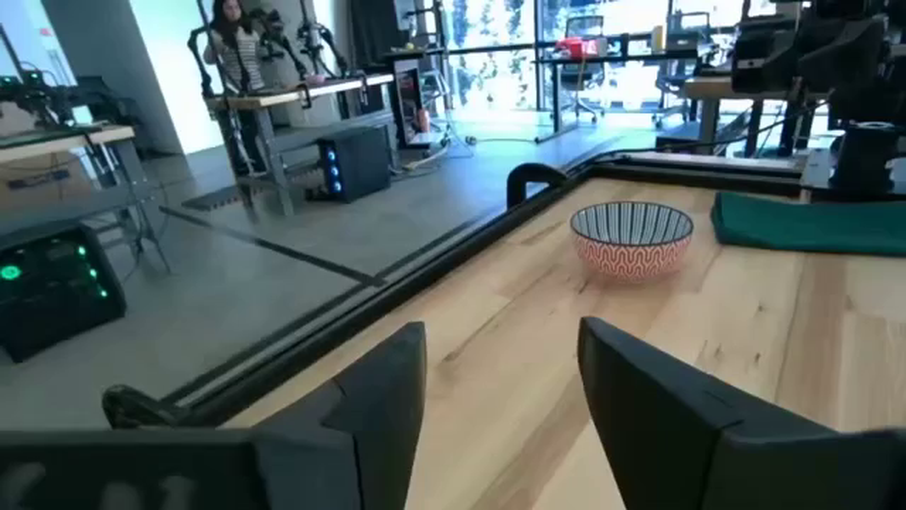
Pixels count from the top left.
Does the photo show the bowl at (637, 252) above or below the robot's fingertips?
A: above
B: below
A: above
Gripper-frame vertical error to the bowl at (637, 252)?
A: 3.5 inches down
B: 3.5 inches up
A: 3.5 inches down
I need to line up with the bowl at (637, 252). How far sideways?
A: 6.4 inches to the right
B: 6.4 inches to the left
A: 6.4 inches to the right
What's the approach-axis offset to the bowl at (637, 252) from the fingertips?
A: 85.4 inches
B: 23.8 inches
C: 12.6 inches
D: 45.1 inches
C: 12.6 inches
